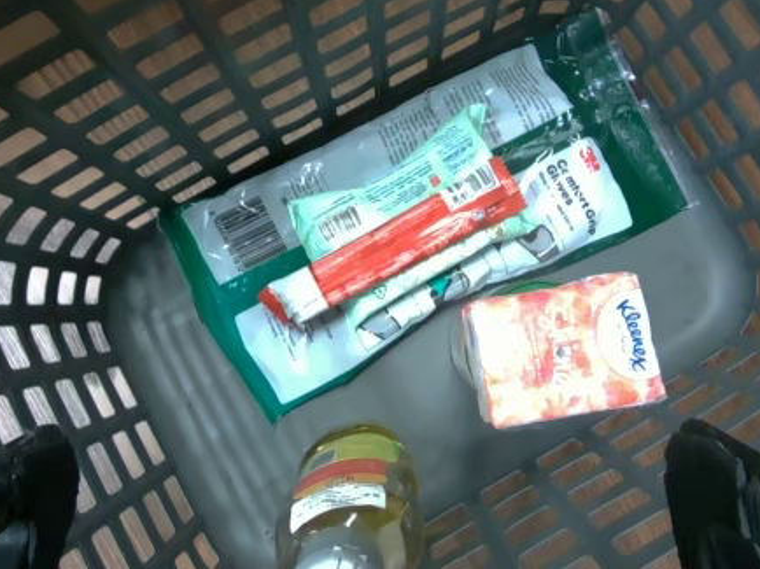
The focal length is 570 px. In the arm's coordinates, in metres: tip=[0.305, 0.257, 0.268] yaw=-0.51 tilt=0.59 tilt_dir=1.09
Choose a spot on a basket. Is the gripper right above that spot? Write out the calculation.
Basket: at (65, 81)
Going straight down, the gripper lands at: (378, 365)
Gap right in the picture ~ -0.113 m
Gap up in the picture ~ 0.109 m
Picture right, in the arm's axes = (cos(yaw), sin(yaw)) = (cos(-0.51), sin(-0.51)) = (0.873, -0.488)
Picture up, in the arm's axes = (-sin(yaw), cos(yaw)) = (0.488, 0.873)
Move = gap right * picture right + gap up * picture up = -0.113 * (0.873, -0.488) + 0.109 * (0.488, 0.873) = (-0.045, 0.150) m
Target = tip + move = (0.305, 0.257) + (-0.045, 0.150) = (0.260, 0.407) m
Distance to move = sqrt((-0.045)**2 + 0.150**2) = 0.157 m
Lined up (within 0.02 m)? 0.157 >= 0.02, so no
